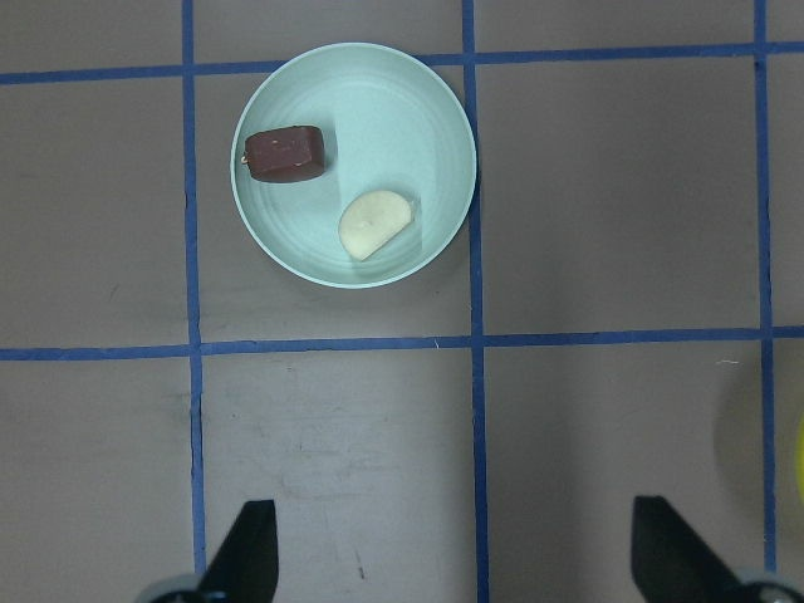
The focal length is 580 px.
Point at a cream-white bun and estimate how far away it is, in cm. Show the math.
Position in the image: (376, 225)
Edges: (342, 244), (403, 195)
Size in pixels = sqrt((403 - 342)^2 + (244 - 195)^2) = 78 px
Real size ≈ 6.6 cm
Depth = focal length * real size / size in pixels = 580 * 6.6 / 78 = 49.1 cm
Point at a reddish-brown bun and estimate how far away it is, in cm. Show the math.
Position in the image: (285, 153)
Edges: (245, 162), (323, 149)
Size in pixels = sqrt((323 - 245)^2 + (162 - 149)^2) = 79 px
Real size ≈ 6.3 cm
Depth = focal length * real size / size in pixels = 580 * 6.3 / 79 = 46.3 cm
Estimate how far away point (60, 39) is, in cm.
50.8
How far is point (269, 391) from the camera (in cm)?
50.1
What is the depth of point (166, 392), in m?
0.503
